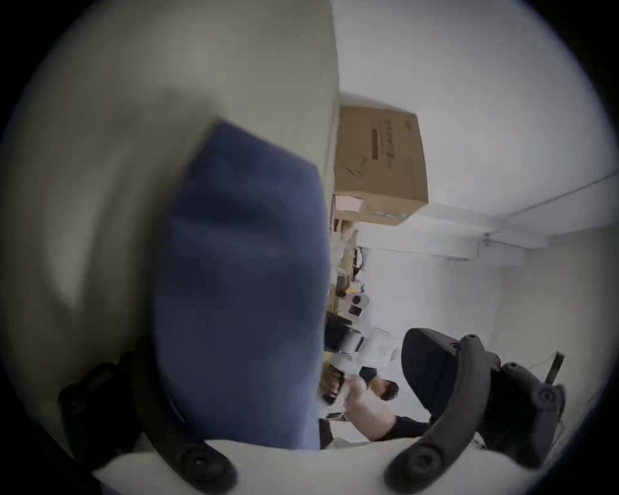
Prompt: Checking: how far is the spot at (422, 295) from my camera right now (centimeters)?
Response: 261.9 centimeters

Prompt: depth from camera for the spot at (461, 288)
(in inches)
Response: 100.8 inches

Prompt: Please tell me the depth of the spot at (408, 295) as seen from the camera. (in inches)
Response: 104.0 inches

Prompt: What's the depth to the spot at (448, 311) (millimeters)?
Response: 2532 millimeters

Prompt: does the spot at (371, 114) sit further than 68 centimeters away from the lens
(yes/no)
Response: Yes

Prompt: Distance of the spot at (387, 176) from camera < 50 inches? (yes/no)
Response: Yes

